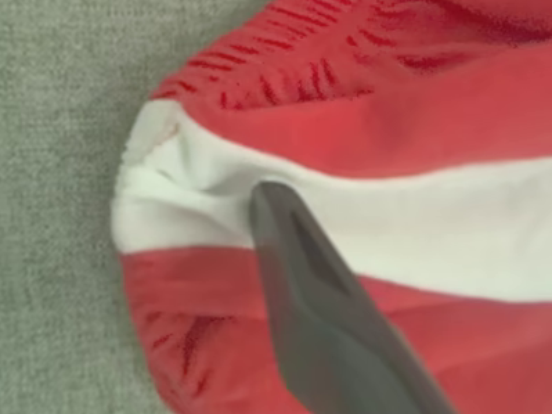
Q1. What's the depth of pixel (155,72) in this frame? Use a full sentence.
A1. The depth at pixel (155,72) is 0.128 meters.

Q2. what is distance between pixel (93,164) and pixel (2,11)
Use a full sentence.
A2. The vector from pixel (93,164) to pixel (2,11) has a length of 0.032 meters.

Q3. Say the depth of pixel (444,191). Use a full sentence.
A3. The distance from the camera to pixel (444,191) is 0.122 meters.

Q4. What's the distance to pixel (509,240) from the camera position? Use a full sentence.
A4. Pixel (509,240) lies at roughly 0.127 meters from the camera.

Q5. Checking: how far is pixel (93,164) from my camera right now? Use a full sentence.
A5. The distance from the camera to pixel (93,164) is 0.122 meters.

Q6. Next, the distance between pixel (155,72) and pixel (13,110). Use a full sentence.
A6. In the real scene, pixel (155,72) and pixel (13,110) are separated by 0.029 meters, point to point.

